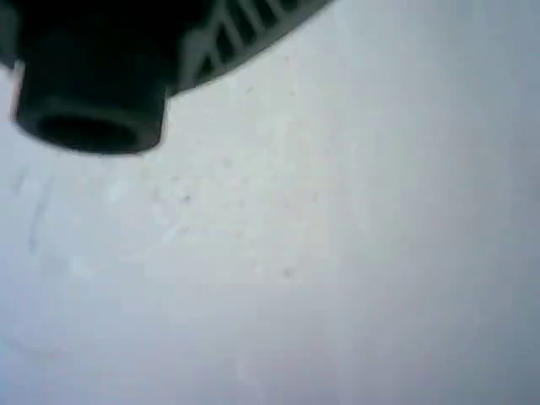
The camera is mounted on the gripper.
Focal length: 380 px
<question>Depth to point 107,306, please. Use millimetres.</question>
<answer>Around 279 millimetres</answer>
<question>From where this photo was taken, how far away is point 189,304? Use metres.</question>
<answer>Around 0.278 metres</answer>
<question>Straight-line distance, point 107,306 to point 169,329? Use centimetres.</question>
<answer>Around 4.8 centimetres</answer>
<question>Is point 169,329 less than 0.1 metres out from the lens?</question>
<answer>No</answer>
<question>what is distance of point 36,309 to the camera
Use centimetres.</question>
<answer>Around 27.9 centimetres</answer>
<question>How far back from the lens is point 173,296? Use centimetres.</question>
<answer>Around 27.8 centimetres</answer>
